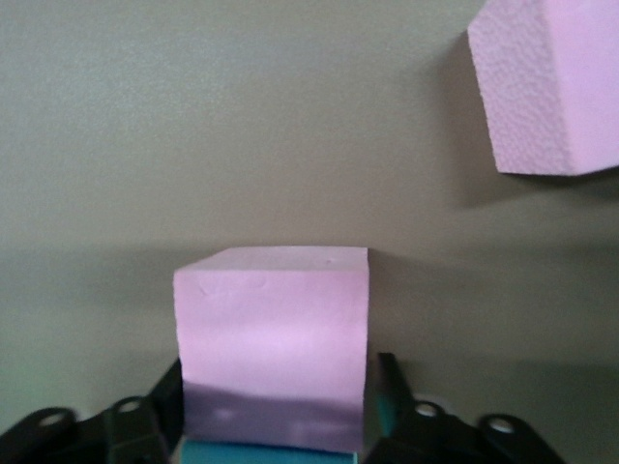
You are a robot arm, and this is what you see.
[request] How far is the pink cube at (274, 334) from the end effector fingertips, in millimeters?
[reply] 55 millimeters.
